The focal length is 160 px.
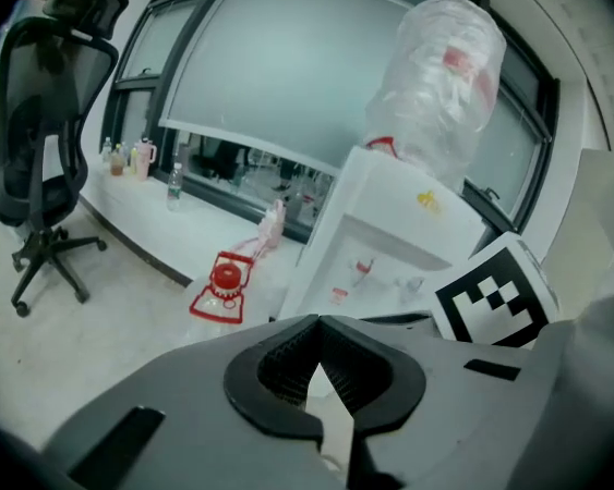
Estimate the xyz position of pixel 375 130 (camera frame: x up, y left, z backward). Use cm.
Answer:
(22.7, -13.5, -26.7)

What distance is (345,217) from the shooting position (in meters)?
0.248

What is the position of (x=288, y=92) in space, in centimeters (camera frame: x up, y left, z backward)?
(75.6, 10.0, -62.5)

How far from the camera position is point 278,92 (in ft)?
2.068

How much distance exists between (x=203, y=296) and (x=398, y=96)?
21.69 inches

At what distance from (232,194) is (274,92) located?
0.653 m

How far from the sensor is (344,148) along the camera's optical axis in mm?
720

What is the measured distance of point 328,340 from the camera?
92 mm

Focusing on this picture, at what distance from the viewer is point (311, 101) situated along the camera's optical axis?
63.8 centimetres

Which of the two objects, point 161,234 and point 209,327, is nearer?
point 209,327

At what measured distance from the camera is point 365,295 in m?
0.335

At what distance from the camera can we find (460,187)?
10.48 inches

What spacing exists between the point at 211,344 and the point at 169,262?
942 mm

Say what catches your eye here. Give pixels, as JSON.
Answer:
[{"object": "wide frosted glass window", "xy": [278, 77]}, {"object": "plastic-wrapped bottle", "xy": [442, 77]}, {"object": "white water dispenser", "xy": [388, 235]}]

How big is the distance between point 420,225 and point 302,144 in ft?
2.401

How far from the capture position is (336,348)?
8.4 cm

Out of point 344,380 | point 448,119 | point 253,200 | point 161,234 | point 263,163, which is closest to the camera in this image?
point 344,380

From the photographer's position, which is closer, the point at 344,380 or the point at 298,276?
the point at 344,380
